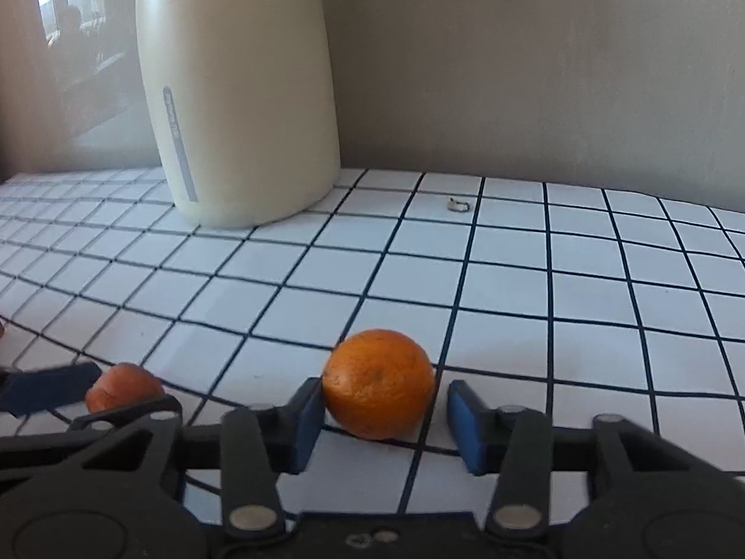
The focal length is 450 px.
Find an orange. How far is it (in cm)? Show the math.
Location: (379, 378)
Opposite edges: (350, 431), (405, 336)
Size in the image = √((405 − 350)² + (431 − 336)²) = 110 px
Physical size ≈ 3.8 cm
Distance from the camera = focal length × physical size / size in the image = 450 × 3.8 / 110 = 15.5 cm
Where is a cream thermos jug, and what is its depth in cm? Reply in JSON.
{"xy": [235, 65], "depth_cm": 23.4}
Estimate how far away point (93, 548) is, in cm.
4.2
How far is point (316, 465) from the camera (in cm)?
15.3
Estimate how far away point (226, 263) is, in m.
0.262
